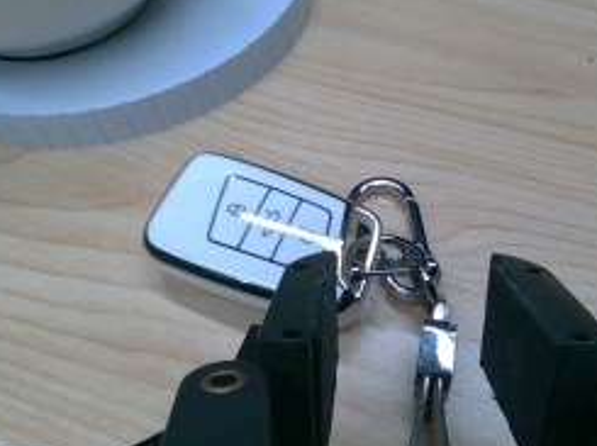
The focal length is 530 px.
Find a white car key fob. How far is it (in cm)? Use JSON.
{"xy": [240, 220], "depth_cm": 14.6}
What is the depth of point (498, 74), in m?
0.200
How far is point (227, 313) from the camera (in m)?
0.153
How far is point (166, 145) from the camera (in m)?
0.186
